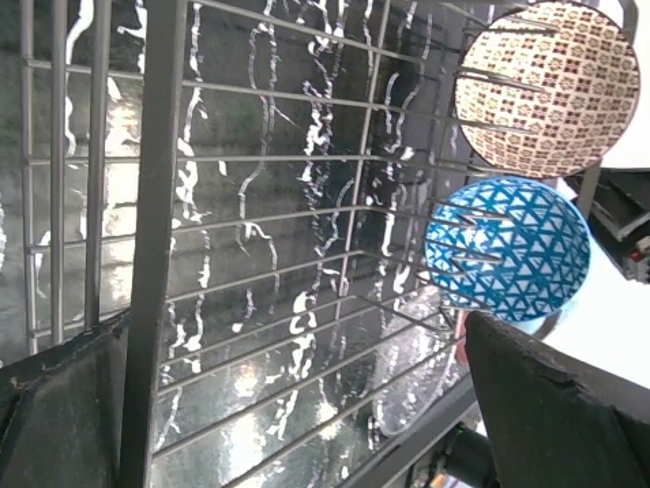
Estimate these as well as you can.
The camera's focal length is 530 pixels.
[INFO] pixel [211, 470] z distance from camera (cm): 32.0
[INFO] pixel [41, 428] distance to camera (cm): 8.5
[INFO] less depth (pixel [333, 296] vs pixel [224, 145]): pixel [224, 145]
